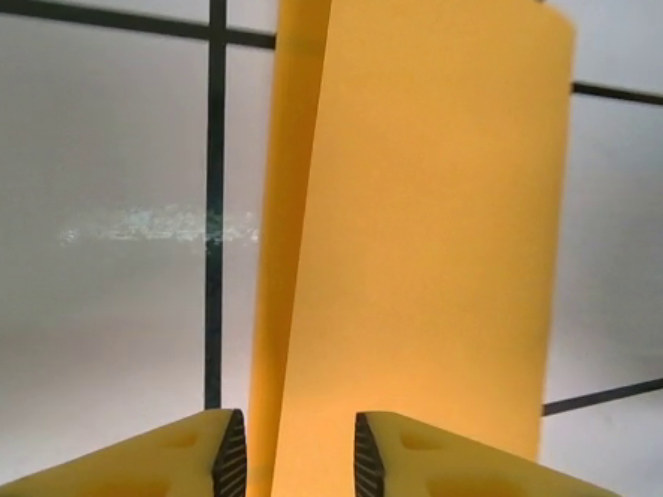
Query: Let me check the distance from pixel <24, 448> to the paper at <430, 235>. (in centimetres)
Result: 10.7 centimetres.
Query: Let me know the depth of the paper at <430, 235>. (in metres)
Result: 0.160 metres.
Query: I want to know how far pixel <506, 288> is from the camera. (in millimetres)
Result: 177 millimetres.
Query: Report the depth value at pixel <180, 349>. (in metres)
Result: 0.127 metres.
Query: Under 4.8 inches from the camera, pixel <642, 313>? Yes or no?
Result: No.
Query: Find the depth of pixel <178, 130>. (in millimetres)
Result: 123 millimetres.
